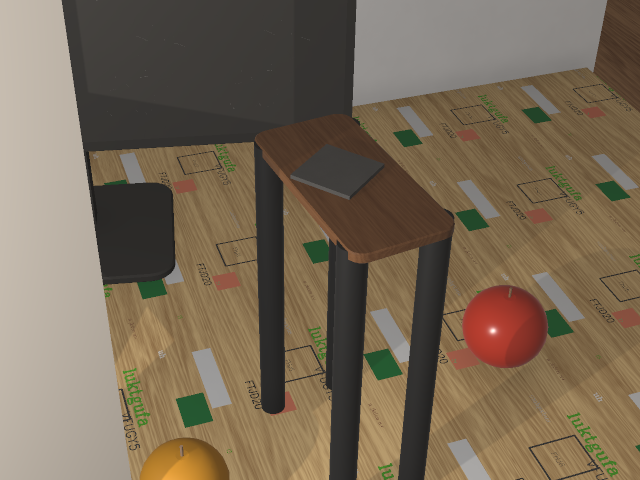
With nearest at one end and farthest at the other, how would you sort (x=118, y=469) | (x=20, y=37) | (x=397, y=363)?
(x=20, y=37), (x=118, y=469), (x=397, y=363)

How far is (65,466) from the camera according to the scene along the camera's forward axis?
70.6 centimetres

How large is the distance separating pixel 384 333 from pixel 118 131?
1.090 feet

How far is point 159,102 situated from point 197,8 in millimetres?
107

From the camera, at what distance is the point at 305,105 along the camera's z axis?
1.049m

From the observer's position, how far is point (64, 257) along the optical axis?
61.3 cm

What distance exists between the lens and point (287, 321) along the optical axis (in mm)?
1013

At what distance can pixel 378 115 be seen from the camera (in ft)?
4.361

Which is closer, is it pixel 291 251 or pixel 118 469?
pixel 118 469

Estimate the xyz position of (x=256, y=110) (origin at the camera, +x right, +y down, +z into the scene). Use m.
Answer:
(-0.064, -0.130, 1.045)

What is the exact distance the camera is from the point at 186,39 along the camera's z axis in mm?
988

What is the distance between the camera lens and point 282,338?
2.847 feet

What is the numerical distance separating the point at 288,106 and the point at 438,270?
0.394 m

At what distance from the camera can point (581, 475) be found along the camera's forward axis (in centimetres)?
86.6

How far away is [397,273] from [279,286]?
269mm

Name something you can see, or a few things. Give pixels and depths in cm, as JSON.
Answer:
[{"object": "tile", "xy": [337, 171], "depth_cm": 72.2}]

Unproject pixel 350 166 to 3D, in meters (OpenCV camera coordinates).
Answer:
(0.021, -0.052, 0.728)
